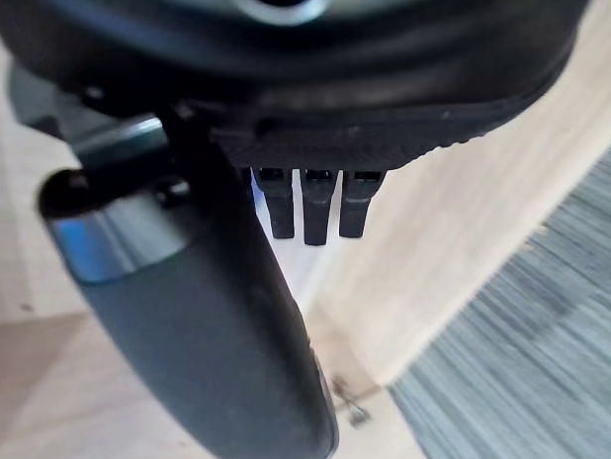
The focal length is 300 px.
[INFO] the point at <496, 90> depth estimate (cm): 5
[INFO] z offset the point at <423, 395> from the point at <487, 217> (cm): 18
[INFO] farther-by the point at <432, 397> vs the point at <600, 444> (cm): 24
[INFO] distance from camera to the point at <542, 236> (cm): 48
[INFO] the point at <467, 281> depth value (cm): 54
